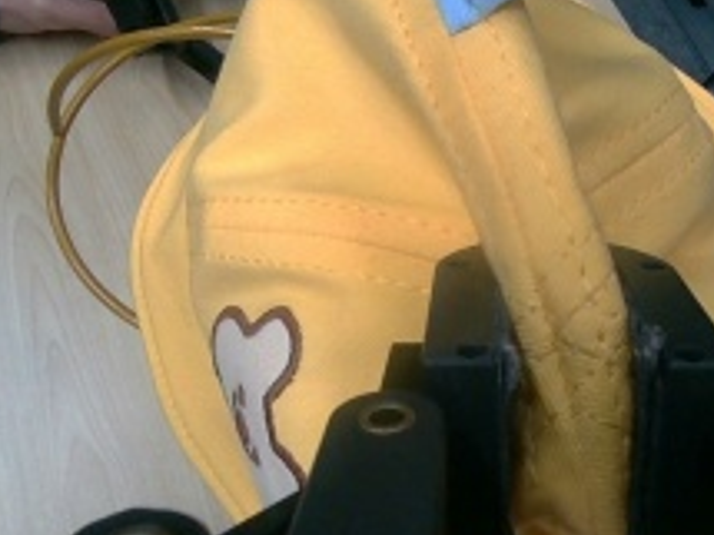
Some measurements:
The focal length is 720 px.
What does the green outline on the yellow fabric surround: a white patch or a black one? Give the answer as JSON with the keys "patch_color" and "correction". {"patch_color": "white", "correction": "The outline is brown, not green."}
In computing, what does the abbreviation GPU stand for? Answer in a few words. Graphics processing unit
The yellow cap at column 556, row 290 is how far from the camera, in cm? 8.5 centimetres
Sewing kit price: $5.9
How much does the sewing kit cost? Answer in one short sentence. The sewing kit costs $5.9.
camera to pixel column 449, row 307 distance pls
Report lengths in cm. 8.8 centimetres
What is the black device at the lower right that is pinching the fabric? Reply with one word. Gripper
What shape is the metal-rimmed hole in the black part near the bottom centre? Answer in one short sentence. The hole is round.
